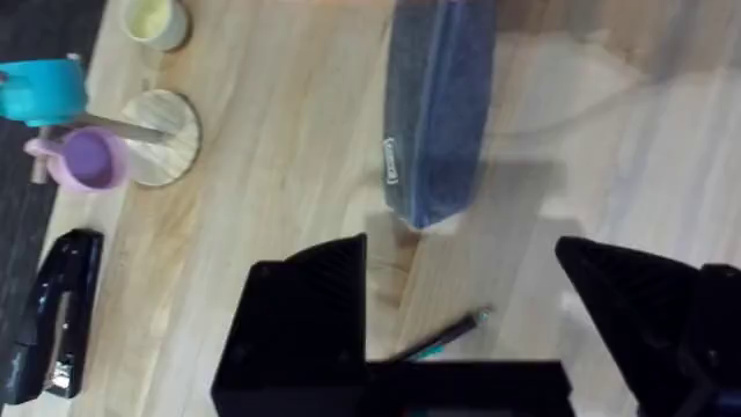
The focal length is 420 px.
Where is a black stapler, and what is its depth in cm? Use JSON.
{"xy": [52, 307], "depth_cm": 43.4}
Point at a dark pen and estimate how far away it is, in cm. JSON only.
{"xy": [446, 336], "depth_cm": 37.8}
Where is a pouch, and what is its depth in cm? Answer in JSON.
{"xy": [438, 110], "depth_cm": 29.9}
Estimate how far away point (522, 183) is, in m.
0.371
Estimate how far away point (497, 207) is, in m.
0.375
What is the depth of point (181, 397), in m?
0.444
